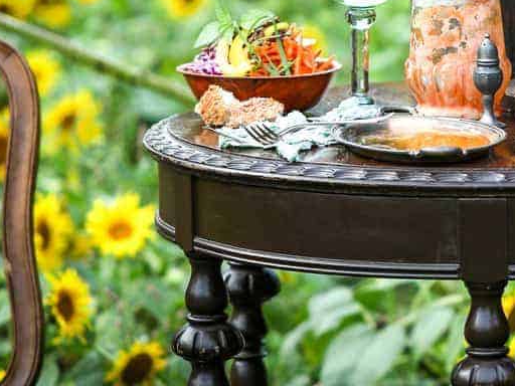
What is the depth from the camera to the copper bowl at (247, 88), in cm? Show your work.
Edge pixels: (179, 71), (336, 68)
Real size across the line of sight ≈ 17.5 cm
Size in the image = sqrt((336 - 179)^2 + (71 - 68)^2) = 157 px
Focal length ≈ 3450 px
Depth = focal length * real size / size in the image = 3450 * 17.5 / 157 = 384.6 cm
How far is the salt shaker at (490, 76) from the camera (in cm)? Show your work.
Edge pixels: (488, 36), (488, 125)
Real size across the line of sight ≈ 9.5 cm
Size in the image = 125 - 36 = 89 px
Depth = focal length * real size / size in the image = 3450 * 9.5 / 89 = 368.3 cm
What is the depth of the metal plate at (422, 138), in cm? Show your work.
Edge pixels: (338, 129), (504, 140)
Real size across the line of sight ≈ 17.1 cm
Size in the image = sqrt((504 - 338)^2 + (140 - 129)^2) = 166 px
Depth = focal length * real size / size in the image = 3450 * 17.1 / 166 = 355.4 cm
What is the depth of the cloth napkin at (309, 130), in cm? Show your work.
Edge pixels: (220, 148), (382, 110)
Real size across the line of sight ≈ 17.7 cm
Size in the image = sqrt((382 - 220)^2 + (148 - 110)^2) = 166 px
Depth = focal length * real size / size in the image = 3450 * 17.7 / 166 = 367.9 cm
